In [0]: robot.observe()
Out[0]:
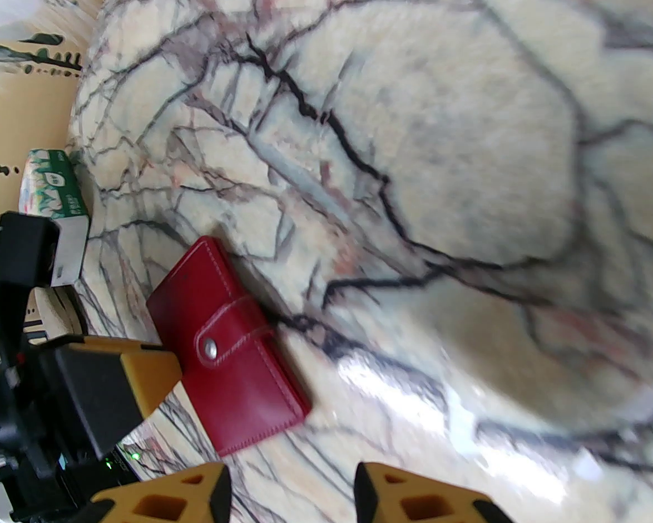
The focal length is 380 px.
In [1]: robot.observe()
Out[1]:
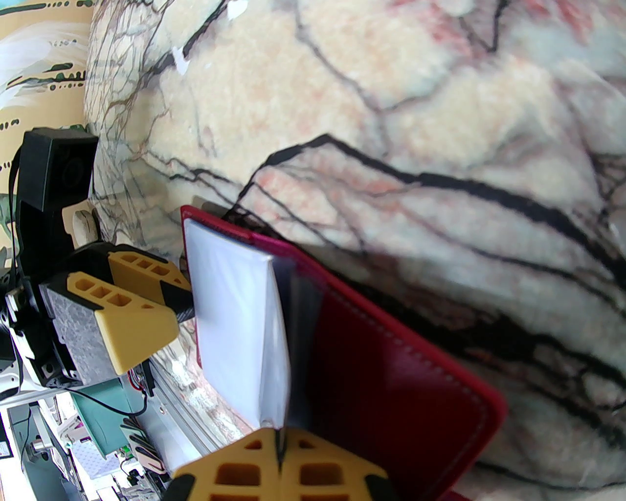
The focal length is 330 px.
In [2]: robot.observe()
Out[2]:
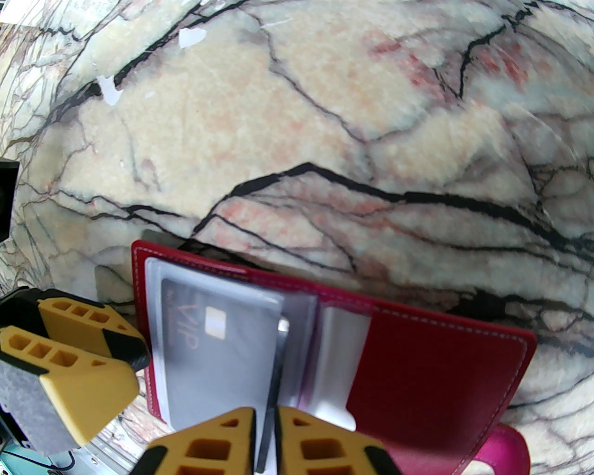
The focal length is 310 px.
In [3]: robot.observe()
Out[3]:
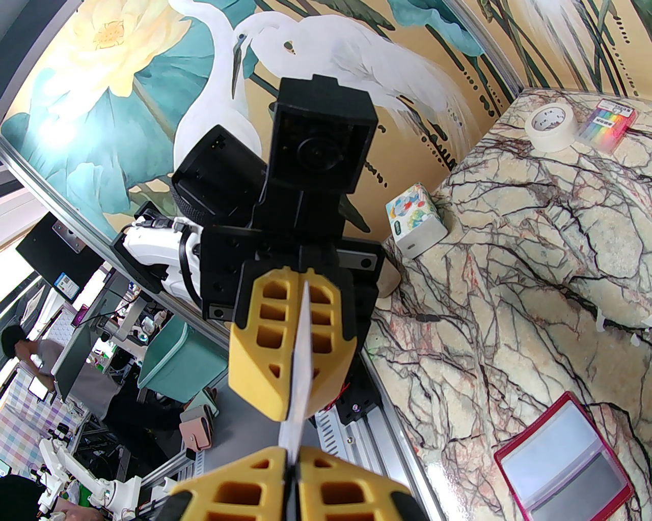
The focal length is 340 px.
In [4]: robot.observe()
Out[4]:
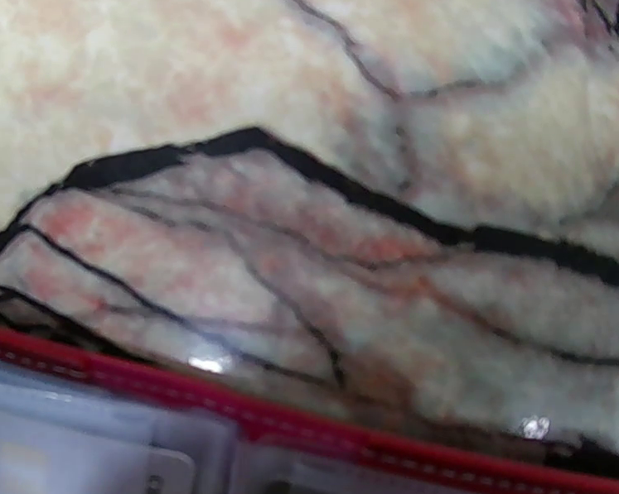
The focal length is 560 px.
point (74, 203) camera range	7.6 centimeters.
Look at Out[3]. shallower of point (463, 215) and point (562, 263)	Point (562, 263).
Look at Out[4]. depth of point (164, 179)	7.4 centimeters.
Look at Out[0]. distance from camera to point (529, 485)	10.4 centimeters.
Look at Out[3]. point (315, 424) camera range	50.8 centimeters.
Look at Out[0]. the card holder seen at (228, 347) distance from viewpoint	16.8 centimeters.
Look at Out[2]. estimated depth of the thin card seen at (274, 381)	9.8 centimeters.
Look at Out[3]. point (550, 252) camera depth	35.6 centimeters.
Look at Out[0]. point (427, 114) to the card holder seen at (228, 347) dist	13.2 centimeters.
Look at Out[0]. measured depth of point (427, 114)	12.3 centimeters.
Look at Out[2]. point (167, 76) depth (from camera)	11.4 centimeters.
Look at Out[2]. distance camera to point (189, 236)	11.9 centimeters.
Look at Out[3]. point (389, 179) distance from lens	73.9 centimeters.
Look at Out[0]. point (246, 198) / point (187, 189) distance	5.1 centimeters.
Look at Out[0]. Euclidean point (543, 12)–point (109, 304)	35.4 centimeters.
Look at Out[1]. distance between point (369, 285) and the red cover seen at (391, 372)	2.5 centimeters.
